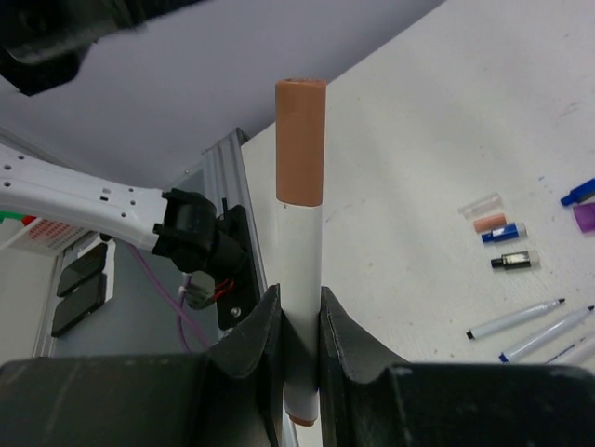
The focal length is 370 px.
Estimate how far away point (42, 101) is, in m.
0.58
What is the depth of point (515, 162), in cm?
39.6
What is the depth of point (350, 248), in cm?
46.1
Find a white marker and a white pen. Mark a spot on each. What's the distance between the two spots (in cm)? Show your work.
White marker: at (581, 349), depth ≈ 29.3 cm
White pen: at (537, 309), depth ≈ 32.3 cm
Offset across the image ≈ 3.1 cm
Depth offset = 32.3 - 29.3 = 3.0 cm
Total distance = √(offset across the image² + depth offset²) = √(3.1² + 3.0²) = 4.3 cm
